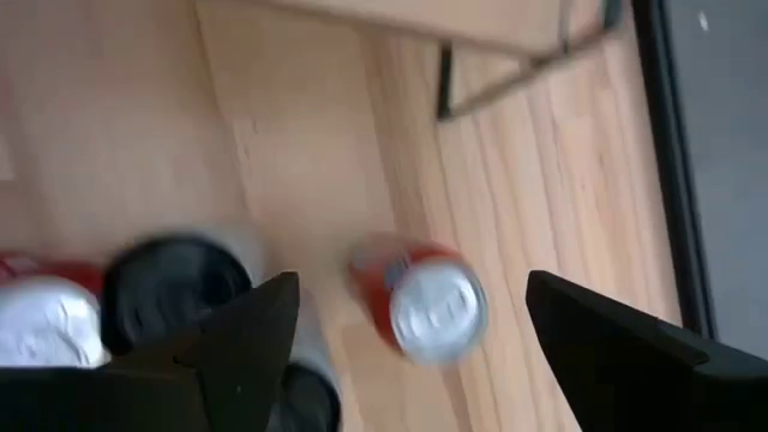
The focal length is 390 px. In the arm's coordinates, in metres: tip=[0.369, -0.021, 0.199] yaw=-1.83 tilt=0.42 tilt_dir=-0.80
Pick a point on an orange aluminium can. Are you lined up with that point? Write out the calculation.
Orange aluminium can: pixel (414, 277)
Spot straight below the gripper: (337, 238)
Error right in the image ≈ 0.026 m
Error up in the image ≈ -0.013 m
Image right, in the arm's axes = (cos(yaw), sin(yaw)) = (cos(-1.83), sin(-1.83)) = (-0.256, -0.967)
Image up, in the arm's axes = (-sin(yaw), cos(yaw)) = (0.967, -0.256)
Move = error right × image right + error up × image up = 0.026 × (-0.256, -0.967) + (-0.013) × (0.967, -0.256) = (-0.019, -0.022) m
Target = tip + move = (0.369, -0.021) + (-0.019, -0.022) = (0.350, -0.043) m
Length of the move = √((-0.019)² + (-0.022)²) = 0.029 m
Lined up (within 0.02 m)? 0.029 ≥ 0.02, so no
